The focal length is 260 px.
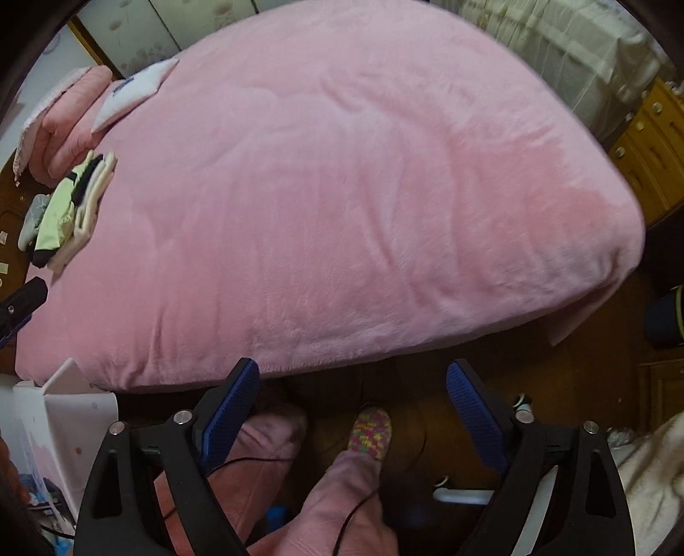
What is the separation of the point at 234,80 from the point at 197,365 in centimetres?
73.5

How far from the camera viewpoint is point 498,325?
301 mm

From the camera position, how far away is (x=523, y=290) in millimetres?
283

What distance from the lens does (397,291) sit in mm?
282

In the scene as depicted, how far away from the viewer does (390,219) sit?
0.295 metres

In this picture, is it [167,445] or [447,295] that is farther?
[447,295]

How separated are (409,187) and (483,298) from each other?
0.163m

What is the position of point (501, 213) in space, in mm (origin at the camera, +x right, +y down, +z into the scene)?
(201, -101, 286)

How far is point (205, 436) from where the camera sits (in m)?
0.066

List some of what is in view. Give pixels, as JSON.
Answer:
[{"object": "dark wooden floor", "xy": [555, 385]}]

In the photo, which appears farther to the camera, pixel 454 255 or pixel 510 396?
pixel 510 396

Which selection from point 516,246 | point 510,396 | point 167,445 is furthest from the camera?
point 510,396

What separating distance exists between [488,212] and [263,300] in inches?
11.65

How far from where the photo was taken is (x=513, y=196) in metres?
0.290

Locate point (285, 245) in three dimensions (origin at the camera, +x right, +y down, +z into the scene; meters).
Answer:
(-0.070, -0.055, 0.301)

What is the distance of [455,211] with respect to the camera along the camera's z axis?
0.955 feet

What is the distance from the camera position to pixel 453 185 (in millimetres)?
300

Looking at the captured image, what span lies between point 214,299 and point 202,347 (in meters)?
0.064
